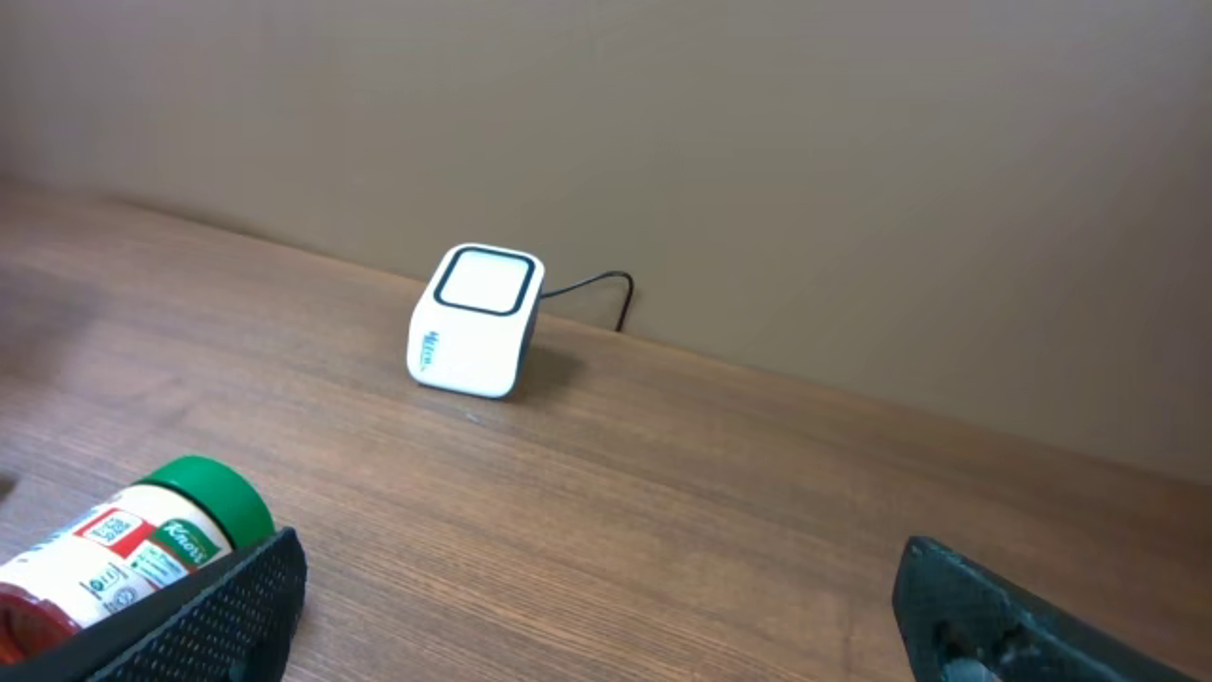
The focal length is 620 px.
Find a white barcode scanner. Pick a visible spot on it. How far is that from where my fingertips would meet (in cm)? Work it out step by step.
Where the fingertips would meet: pixel (598, 565), depth ≈ 9.5 cm
White barcode scanner: pixel (478, 305), depth ≈ 49.6 cm
Ahead = object depth - fingertip depth = 49.6 - 9.5 = 40.1 cm
Right of the fingertips ≈ -9.8 cm
Down from the fingertips ≈ -6.2 cm
Distance = sqrt(ahead^2 + right^2 + down^2) = sqrt(40.1^2 + (-9.8)^2 + (-6.2)^2) = 41.7 cm
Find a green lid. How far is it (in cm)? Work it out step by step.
Pixel: (196, 476)
Edge pixels: (203, 510), (231, 469)
Apparent size = sqrt((231 - 203)^2 + (510 - 469)^2) = 50 px
Physical size ≈ 2.2 cm
Distance from the camera = focal length * physical size / apparent size = 620 * 2.2 / 50 = 27.3 cm
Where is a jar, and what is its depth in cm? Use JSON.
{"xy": [192, 514], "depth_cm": 25.8}
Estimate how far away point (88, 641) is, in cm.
6.1
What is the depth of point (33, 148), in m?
0.789
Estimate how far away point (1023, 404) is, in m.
0.576
